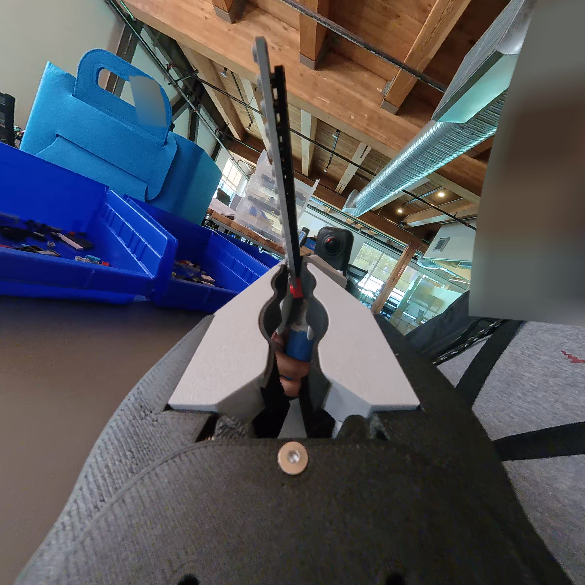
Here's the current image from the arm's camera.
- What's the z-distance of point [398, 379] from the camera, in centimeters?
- 7.0 cm
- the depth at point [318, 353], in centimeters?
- 7.8 cm
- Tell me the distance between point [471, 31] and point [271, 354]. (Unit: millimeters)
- 3583 mm
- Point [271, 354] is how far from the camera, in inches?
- 3.1 in
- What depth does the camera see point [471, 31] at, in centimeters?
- 221.3 cm
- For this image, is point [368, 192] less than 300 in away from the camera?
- yes
